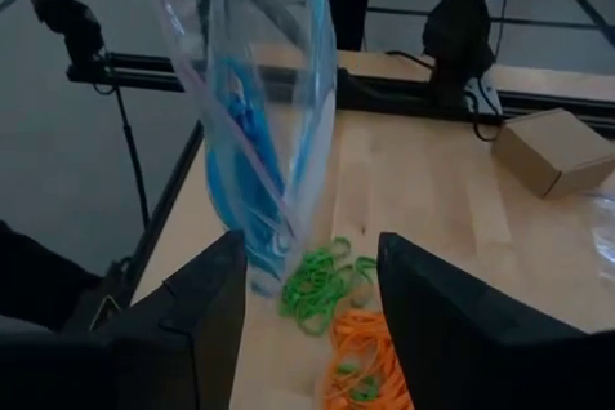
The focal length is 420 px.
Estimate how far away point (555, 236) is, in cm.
50.3
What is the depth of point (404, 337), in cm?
8.6
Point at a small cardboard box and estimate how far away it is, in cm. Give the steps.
Position in the image: (552, 151)
Edges: (508, 120), (596, 186)
Apparent span = √((596 − 508)² + (186 − 120)²) = 110 px
Physical span ≈ 13.8 cm
Depth = focal length × physical span / apparent span = 420 × 13.8 / 110 = 52.7 cm
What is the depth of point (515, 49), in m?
2.247
